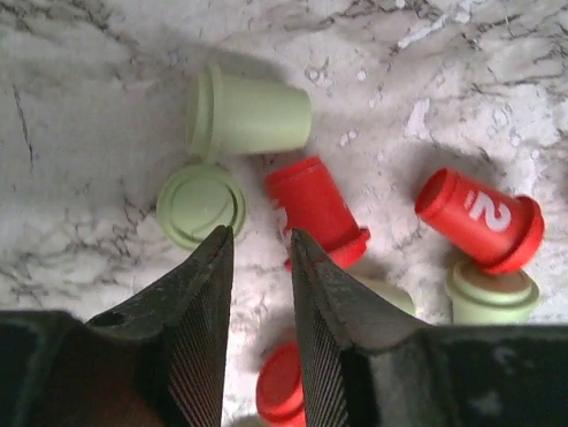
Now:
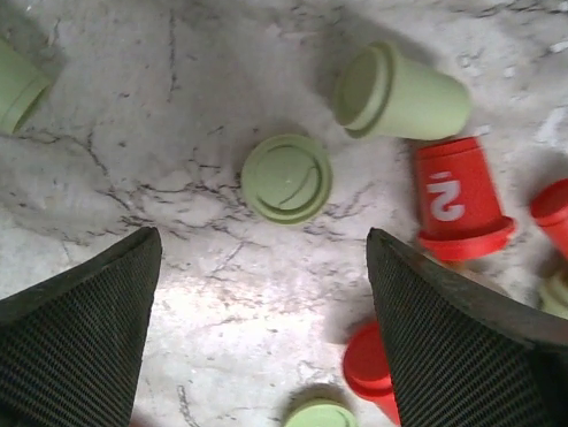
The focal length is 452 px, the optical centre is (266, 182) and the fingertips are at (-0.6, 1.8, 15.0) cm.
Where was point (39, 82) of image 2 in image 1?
out of view
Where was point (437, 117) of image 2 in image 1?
[279, 128]
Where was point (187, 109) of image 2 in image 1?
[51, 174]
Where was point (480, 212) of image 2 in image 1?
[330, 227]
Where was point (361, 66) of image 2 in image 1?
[193, 95]
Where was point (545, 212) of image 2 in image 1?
[425, 205]
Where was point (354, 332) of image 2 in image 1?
[267, 357]
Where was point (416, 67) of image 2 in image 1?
[249, 84]
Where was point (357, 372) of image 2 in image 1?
[267, 398]
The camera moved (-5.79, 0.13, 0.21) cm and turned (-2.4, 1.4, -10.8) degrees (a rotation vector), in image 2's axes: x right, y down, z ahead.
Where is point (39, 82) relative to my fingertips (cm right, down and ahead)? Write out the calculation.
Same point in image 1: out of view, so can't triangulate
Depth ≈ 15.3 cm
Right of the camera = (x - centre x) · depth / focal length = (39 - 266) · 15.3 / 452 = -7.7 cm
Down from the camera = (y - centre y) · depth / focal length = (82 - 182) · 15.3 / 452 = -3.4 cm
Offset = (right, down, depth) - fingertips = (-7.7, -3.4, 15.3) - (-0.6, 1.8, 15.0) = (-7.1, -5.2, 0.3) cm
Would the fingertips close on that exact spot? no
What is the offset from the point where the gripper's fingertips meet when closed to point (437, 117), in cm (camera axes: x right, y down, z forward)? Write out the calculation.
Same point in image 1: (279, 128)
Lens distortion: small
Without the rotation = (279, 128) rotated by (2.4, -1.4, 10.8) degrees = (280, 111)
Parallax in x = 280 - 437 = -157 px
Pixels from centre = 280 - 266 = 14 px
Depth = (focal length · move right - pixels from centre · move ahead) / parallax = (452 · (-5.79) - 14 · 0.21) / (-157) = (-2617.08 - 2.94) / (-157) = -2620.02 / (-157) = 16.7 cm
Right of the camera = (x - centre x) · depth / focal length = (437 - 266) · 16.7 / 452 = 6.3 cm
Down from the camera = (y - centre y) · depth / focal length = (117 - 182) · 16.7 / 452 = -2.4 cm
Offset = (right, down, depth) - fingertips = (6.3, -2.4, 16.7) - (-0.6, 1.8, 15.0) = (6.9, -4.2, 1.7) cm
Would the fingertips close on that exact spot? no
